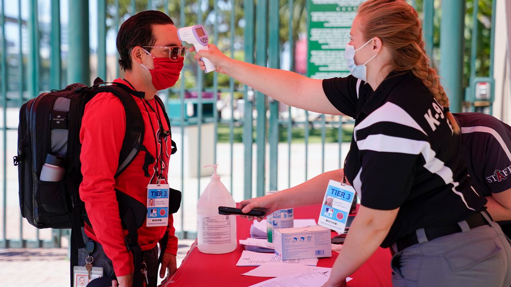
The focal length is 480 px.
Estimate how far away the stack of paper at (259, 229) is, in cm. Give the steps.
Edge pixels: (256, 219), (256, 238)
Actual span ≈ 9.1 cm
Span in the image = 238 - 219 = 19 px
Depth = focal length · actual span / span in the image = 480 · 9.1 / 19 = 229.9 cm
